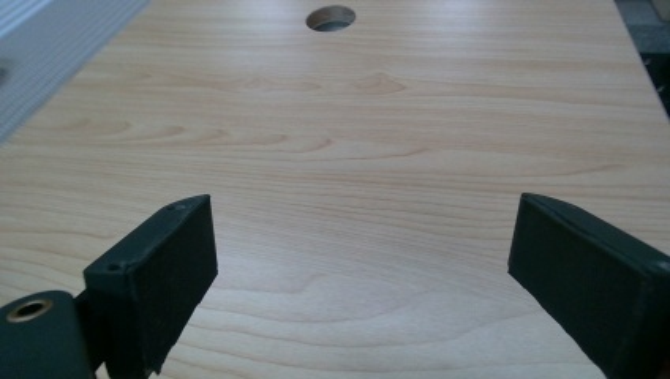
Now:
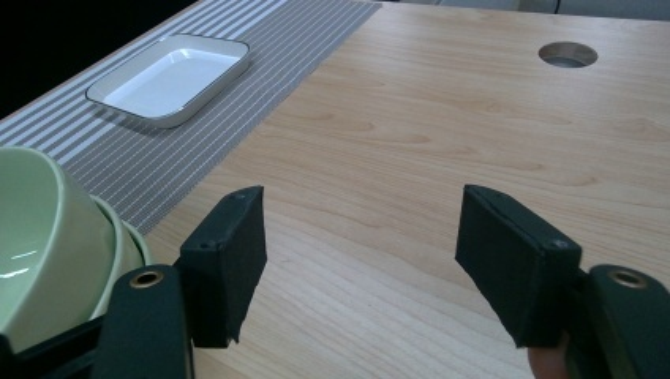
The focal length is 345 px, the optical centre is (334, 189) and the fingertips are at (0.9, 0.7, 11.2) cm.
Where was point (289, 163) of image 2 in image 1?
[30, 185]
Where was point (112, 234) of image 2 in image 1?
out of view
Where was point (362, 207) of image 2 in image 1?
[100, 219]
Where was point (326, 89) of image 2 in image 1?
[87, 91]
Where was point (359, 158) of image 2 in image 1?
[108, 164]
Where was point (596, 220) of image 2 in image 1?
[322, 181]
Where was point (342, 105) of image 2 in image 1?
[101, 106]
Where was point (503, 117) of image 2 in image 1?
[260, 92]
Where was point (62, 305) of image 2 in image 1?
out of view
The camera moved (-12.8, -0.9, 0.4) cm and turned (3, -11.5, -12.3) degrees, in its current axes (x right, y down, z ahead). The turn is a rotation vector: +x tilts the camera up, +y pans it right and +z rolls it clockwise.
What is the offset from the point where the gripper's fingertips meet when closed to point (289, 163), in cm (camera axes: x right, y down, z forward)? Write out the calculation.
Same point in image 1: (30, 185)
Lens distortion: small
With the camera's turn undone = (30, 185) rotated by (-3, 11.5, 12.3) degrees = (141, 153)
Shift in x = 141 - 289 = -148 px
Pixels from centre = 141 - 334 = -193 px
Depth = (focal length * move right - pixels from centre * move ahead) / shift = (345 * (-12.8) - (-193) * 0.4) / (-148) = (-4416 - (-77.2)) / (-148) = -4338.8 / (-148) = 29.3 cm
Right of the camera = (x - centre x) * depth / focal length = (289 - 334) * 29.3 / 345 = -3.8 cm
Down from the camera = (y - centre y) * depth / focal length = (163 - 189) * 29.3 / 345 = -2.2 cm
Offset = (right, down, depth) - fingertips = (-3.8, -2.2, 29.3) - (0.9, 0.7, 11.2) = (-4.7, -2.9, 18.1) cm
Between the fingers? no
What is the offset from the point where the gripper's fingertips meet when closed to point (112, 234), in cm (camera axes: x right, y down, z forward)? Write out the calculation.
Same point in image 1: out of view, so can't triangulate
Depth by eye ~ 14.5 cm
Right of the camera = (x - centre x) * depth / focal length = (112 - 334) * 14.5 / 345 = -9.3 cm
Down from the camera = (y - centre y) * depth / focal length = (234 - 189) * 14.5 / 345 = 1.9 cm
Offset = (right, down, depth) - fingertips = (-9.3, 1.9, 14.5) - (0.9, 0.7, 11.2) = (-10.2, 1.2, 3.3) cm
Between the fingers? no
